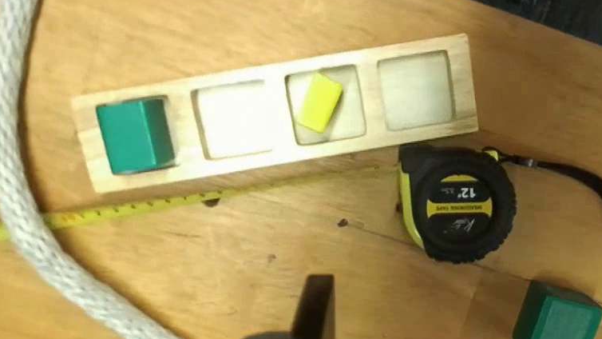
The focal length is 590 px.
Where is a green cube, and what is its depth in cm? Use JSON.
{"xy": [559, 326], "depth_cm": 33.0}
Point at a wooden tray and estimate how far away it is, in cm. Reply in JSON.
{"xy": [269, 157], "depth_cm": 31.8}
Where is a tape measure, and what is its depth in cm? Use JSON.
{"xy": [458, 203], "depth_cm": 30.4}
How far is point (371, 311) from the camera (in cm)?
35.2
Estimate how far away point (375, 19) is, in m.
0.315
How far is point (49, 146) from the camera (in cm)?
32.0
